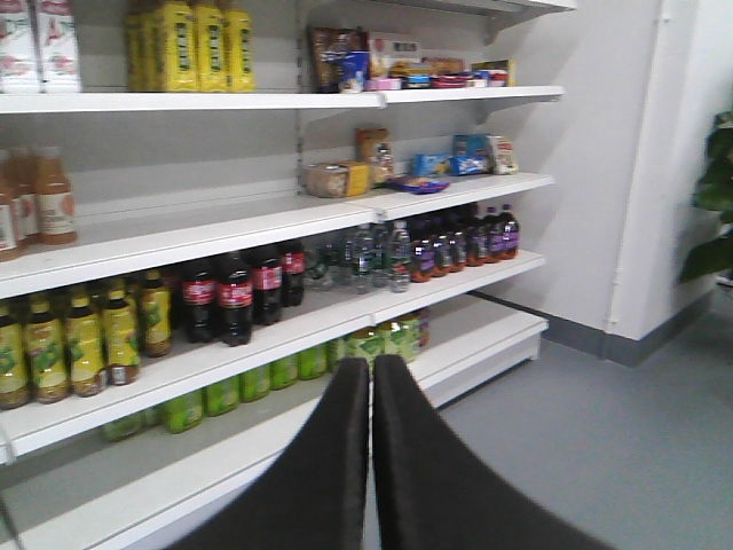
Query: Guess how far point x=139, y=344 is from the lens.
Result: In camera coordinates, point x=139, y=344 has a depth of 129.9 centimeters.
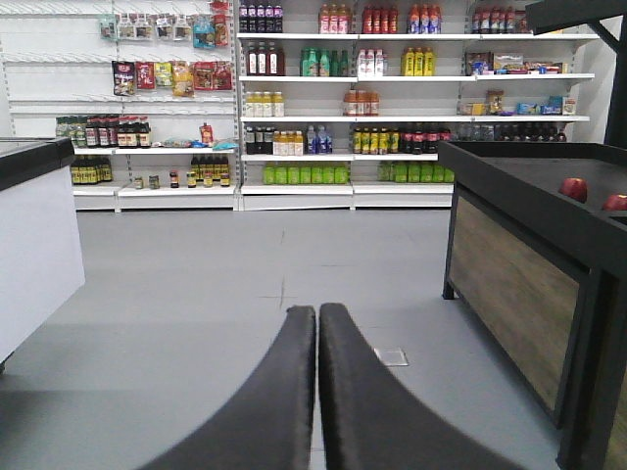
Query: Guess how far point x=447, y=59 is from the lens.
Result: In camera coordinates, point x=447, y=59 has a depth of 390.4 centimeters.
